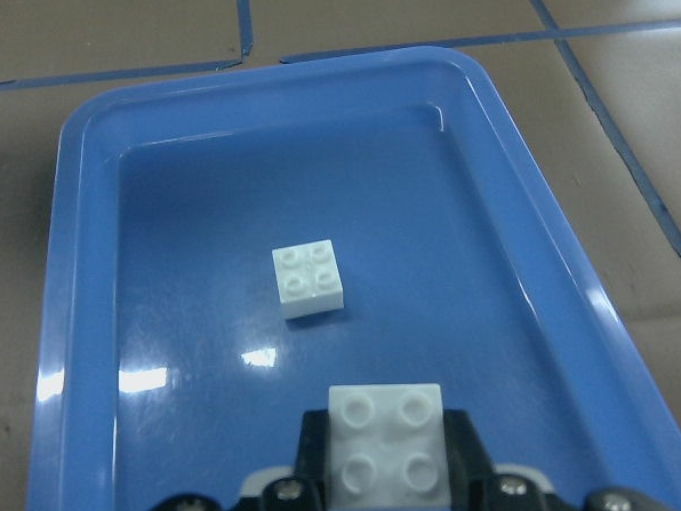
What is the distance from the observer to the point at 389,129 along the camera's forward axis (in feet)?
1.154

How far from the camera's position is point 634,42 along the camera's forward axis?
1.309 ft

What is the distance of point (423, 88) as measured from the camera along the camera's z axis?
14.03 inches

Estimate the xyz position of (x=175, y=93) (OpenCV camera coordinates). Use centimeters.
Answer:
(-10.3, -10.1, 33.0)

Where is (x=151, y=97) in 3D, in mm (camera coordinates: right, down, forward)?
(-117, -98, 328)

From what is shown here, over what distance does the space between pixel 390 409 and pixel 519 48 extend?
34.5 cm

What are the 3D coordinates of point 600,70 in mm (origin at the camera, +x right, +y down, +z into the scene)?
(191, -136, 382)

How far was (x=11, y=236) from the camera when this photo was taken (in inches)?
12.30

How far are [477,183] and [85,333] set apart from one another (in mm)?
234

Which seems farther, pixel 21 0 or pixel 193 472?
pixel 21 0

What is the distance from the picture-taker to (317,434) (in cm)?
13.6

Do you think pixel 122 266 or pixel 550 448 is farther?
pixel 122 266

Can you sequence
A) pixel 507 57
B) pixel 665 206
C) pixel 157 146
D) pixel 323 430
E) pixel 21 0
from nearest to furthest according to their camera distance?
pixel 323 430
pixel 665 206
pixel 157 146
pixel 507 57
pixel 21 0

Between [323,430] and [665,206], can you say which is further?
[665,206]

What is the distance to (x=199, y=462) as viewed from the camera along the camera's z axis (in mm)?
241

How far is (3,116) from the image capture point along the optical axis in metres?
0.368

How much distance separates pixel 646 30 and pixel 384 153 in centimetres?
24.9

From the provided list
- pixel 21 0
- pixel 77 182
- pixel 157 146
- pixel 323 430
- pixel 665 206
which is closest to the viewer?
pixel 323 430

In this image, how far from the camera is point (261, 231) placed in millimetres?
310

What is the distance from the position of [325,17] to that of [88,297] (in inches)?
11.26

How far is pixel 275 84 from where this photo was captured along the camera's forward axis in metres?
0.336

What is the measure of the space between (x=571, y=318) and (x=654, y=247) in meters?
0.087

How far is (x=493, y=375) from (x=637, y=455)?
6.8 centimetres
